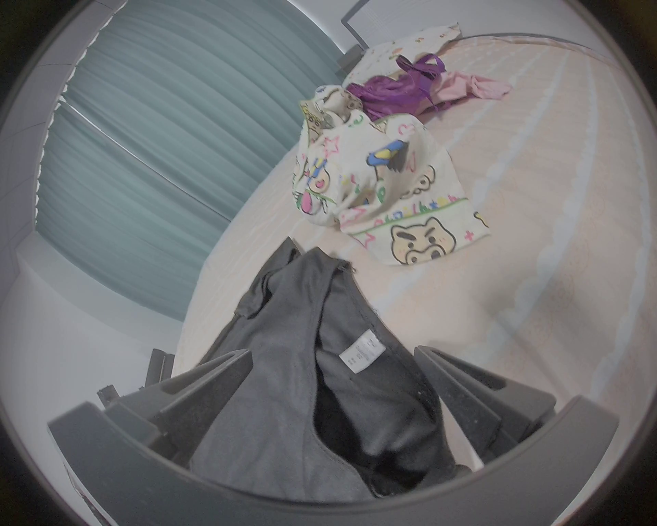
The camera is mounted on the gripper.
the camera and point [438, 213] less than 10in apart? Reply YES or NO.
YES
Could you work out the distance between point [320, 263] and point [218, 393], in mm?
about 145mm
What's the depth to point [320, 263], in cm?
about 18.5cm
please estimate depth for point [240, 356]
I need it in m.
about 0.078m
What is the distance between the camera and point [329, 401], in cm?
about 11.8cm
